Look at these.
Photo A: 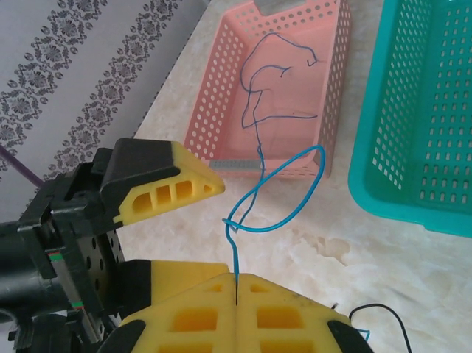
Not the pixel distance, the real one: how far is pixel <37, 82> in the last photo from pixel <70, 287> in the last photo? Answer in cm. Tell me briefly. 57.1 cm or so.
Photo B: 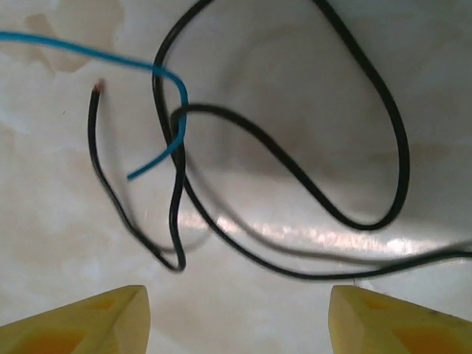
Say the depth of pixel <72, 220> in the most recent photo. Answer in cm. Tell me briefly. Depth: 15.5 cm.
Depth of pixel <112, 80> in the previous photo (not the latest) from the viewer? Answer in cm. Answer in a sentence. It's 65.9 cm away.
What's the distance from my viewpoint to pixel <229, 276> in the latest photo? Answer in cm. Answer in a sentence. It's 14.0 cm away.
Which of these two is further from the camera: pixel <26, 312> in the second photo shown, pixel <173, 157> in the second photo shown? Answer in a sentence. That would be pixel <26, 312> in the second photo shown.
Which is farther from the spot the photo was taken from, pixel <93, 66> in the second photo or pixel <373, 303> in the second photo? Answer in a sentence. Pixel <93, 66> in the second photo sits farther back.
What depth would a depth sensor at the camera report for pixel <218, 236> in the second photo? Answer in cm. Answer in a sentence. It's about 13.6 cm away.
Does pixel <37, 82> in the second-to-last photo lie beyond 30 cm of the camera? Yes.
